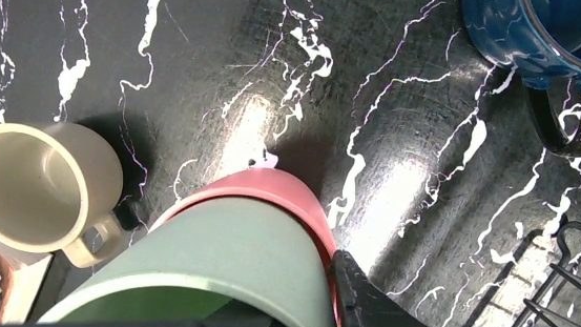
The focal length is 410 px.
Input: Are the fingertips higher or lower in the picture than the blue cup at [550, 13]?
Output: lower
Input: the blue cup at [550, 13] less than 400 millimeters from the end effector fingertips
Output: yes
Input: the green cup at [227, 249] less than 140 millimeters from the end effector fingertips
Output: yes
